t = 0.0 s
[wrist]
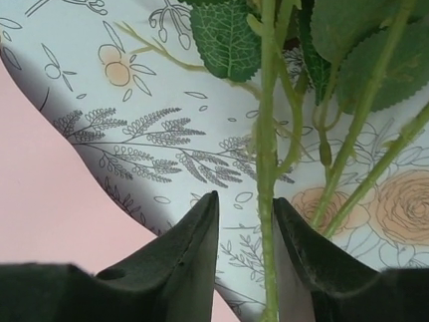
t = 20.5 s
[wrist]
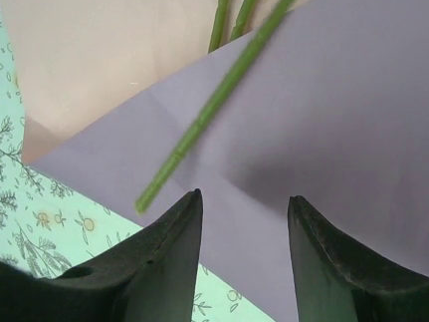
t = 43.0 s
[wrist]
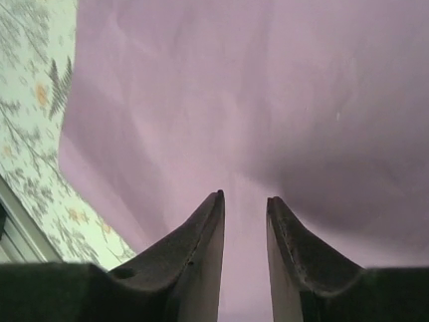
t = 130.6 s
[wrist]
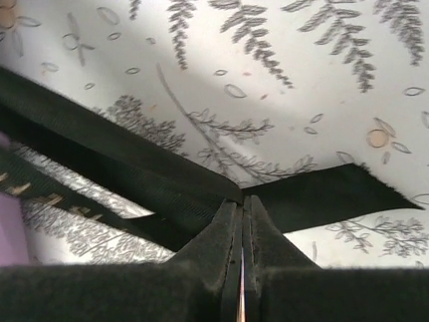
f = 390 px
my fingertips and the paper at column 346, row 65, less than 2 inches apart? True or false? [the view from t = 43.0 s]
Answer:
false
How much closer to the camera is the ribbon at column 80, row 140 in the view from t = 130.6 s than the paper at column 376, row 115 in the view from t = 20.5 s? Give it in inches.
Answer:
1.0 inches
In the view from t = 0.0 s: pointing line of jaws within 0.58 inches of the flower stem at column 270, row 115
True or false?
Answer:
false
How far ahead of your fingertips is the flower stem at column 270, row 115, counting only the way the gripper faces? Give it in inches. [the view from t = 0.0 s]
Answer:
about 0.8 inches
